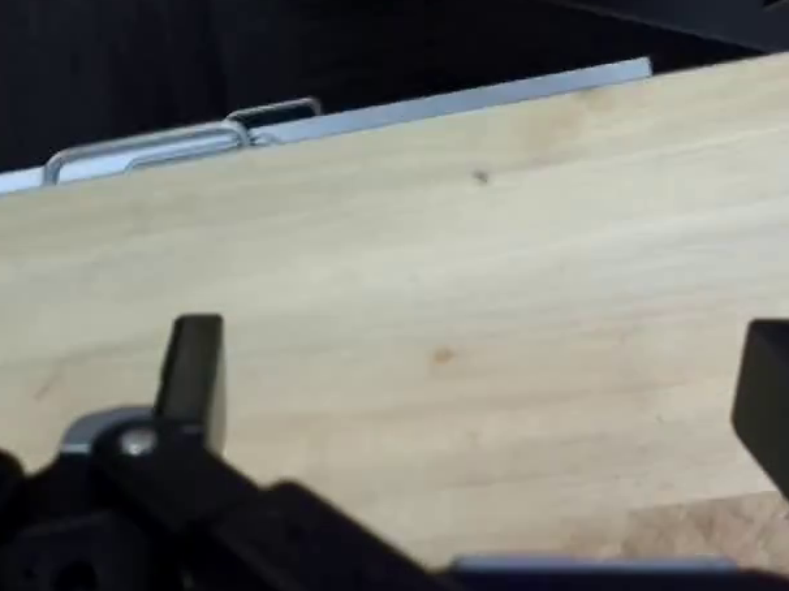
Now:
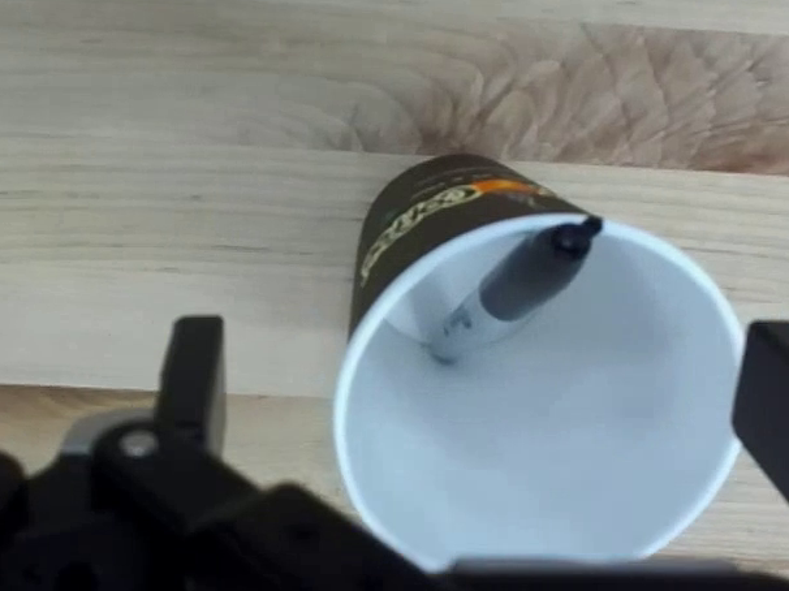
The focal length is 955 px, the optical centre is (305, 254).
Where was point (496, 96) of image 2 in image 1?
hidden
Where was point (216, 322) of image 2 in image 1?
on the gripper
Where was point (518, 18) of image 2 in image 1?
[575, 518]
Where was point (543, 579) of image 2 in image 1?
on the gripper
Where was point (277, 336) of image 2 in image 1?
out of view
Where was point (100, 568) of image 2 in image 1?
on the gripper
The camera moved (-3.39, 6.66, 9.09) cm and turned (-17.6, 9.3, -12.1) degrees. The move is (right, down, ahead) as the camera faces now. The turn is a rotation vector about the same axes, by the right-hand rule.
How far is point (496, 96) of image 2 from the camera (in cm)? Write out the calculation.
In image 1: hidden, so can't triangulate
Depth by eye: about 28.7 cm
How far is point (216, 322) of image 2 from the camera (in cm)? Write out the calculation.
In image 1: it moves with the camera, so can't triangulate
Depth by eye: about 14.8 cm
